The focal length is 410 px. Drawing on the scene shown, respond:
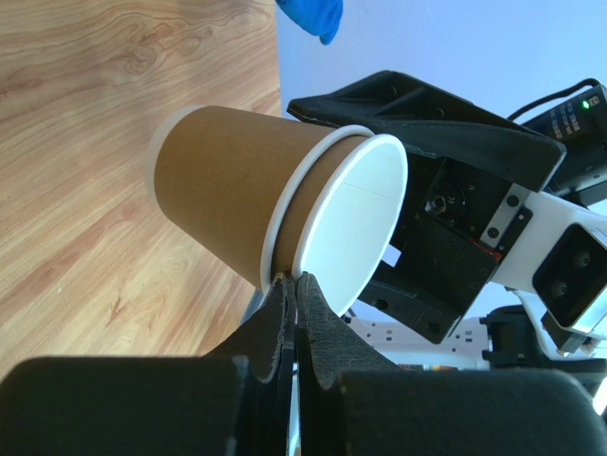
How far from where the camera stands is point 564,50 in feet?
2.129

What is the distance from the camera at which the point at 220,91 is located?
0.460 meters

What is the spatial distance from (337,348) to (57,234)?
0.731ft

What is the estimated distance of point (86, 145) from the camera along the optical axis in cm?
26.1

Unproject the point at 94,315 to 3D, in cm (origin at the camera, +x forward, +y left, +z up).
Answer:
(27.7, 14.3, -6.0)

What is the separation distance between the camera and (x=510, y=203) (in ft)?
0.714

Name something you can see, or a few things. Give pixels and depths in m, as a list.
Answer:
- outer cup (221, 195): 0.164 m

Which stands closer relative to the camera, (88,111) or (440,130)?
(440,130)

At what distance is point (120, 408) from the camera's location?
0.030 m

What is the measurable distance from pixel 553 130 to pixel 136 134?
11.36 inches

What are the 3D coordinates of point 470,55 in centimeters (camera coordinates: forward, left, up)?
(67.6, -27.3, 28.3)

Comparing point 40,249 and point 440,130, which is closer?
point 440,130

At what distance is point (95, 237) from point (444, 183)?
0.742 ft

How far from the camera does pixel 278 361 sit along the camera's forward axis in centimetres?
7.3

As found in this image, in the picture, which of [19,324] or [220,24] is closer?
[19,324]

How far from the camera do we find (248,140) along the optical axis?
167mm

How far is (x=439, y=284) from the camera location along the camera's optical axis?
0.792 feet
